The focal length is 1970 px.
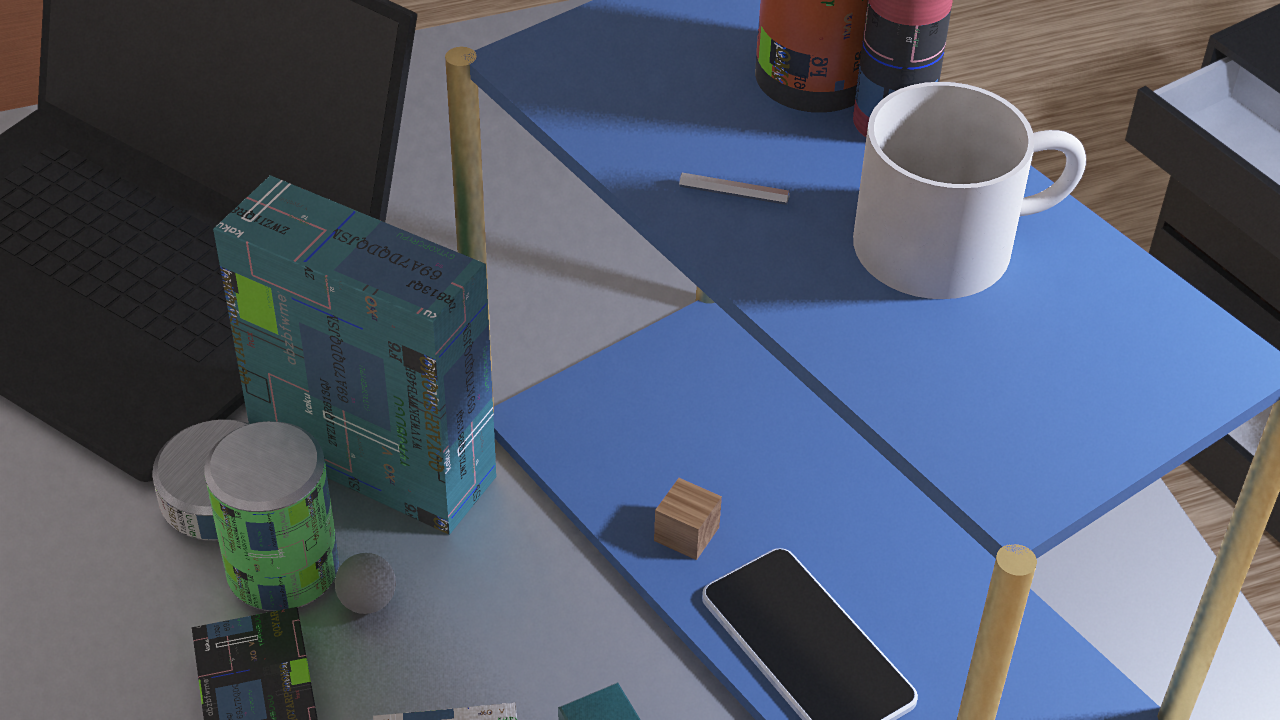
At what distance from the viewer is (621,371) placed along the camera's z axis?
1.421 m

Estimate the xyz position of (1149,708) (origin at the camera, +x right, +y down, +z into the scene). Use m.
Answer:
(0.318, 0.218, 1.229)

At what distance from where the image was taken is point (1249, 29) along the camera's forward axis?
7.508 feet

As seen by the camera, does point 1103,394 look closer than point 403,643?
Yes

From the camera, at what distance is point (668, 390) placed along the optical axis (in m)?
1.409

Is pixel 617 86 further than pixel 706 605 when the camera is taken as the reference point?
No

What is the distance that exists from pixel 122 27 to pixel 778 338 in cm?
74.5

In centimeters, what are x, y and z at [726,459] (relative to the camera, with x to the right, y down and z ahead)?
(6.0, 6.9, 136.5)

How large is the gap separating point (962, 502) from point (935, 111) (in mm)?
227

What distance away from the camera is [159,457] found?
4.345 ft

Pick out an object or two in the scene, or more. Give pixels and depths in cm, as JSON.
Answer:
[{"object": "laptop", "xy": [157, 188], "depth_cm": 154.7}, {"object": "phone", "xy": [807, 642], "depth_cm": 124.9}]

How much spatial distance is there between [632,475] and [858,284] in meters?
0.360

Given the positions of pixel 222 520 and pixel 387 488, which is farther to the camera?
pixel 387 488

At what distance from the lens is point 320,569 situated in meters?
1.269

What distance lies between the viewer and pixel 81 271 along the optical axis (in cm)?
148.0

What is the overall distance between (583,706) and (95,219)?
60.1 cm

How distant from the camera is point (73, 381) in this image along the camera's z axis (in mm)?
1402

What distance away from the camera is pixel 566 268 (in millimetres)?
1511
